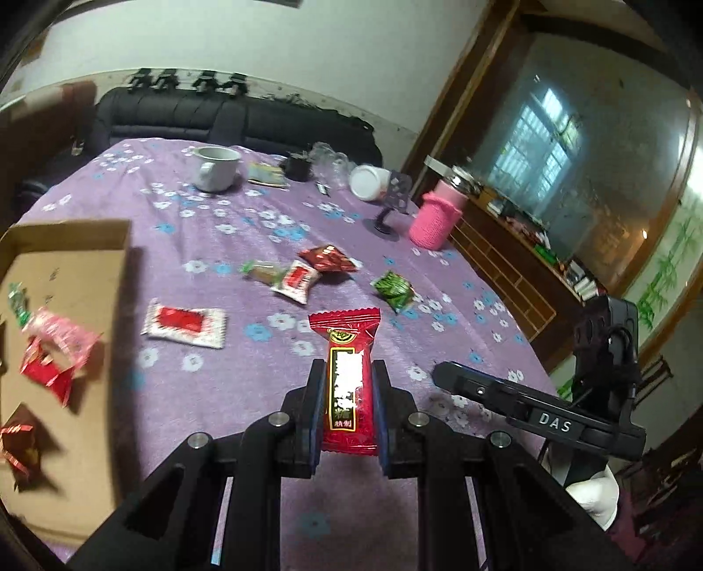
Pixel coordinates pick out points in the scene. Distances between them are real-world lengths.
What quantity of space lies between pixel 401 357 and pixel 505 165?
1777mm

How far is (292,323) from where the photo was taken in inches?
10.29

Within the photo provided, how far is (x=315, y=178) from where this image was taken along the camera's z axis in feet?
1.992

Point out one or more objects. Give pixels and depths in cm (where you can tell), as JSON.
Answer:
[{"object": "red packet", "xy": [349, 387], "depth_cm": 10.6}, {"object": "cardboard box", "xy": [66, 264]}]

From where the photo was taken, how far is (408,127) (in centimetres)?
164.5

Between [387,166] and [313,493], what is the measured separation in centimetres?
203.0

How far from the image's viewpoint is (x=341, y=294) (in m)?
0.325

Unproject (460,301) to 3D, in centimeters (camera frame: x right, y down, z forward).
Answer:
(18.9, 0.7, 43.4)

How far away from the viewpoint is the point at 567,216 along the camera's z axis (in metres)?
1.164

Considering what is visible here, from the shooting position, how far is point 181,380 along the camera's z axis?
17.0cm

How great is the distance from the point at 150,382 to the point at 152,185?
35.3 centimetres

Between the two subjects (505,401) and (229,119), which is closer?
(505,401)

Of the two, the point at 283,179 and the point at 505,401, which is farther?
the point at 283,179

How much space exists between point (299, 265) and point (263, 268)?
0.159 feet

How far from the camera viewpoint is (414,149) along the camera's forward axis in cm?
153.5

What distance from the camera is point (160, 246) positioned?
255 millimetres

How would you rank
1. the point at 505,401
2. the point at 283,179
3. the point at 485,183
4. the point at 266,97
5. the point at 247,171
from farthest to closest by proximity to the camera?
the point at 485,183
the point at 266,97
the point at 283,179
the point at 247,171
the point at 505,401

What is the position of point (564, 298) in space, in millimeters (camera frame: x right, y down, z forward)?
(787, 7, 757)
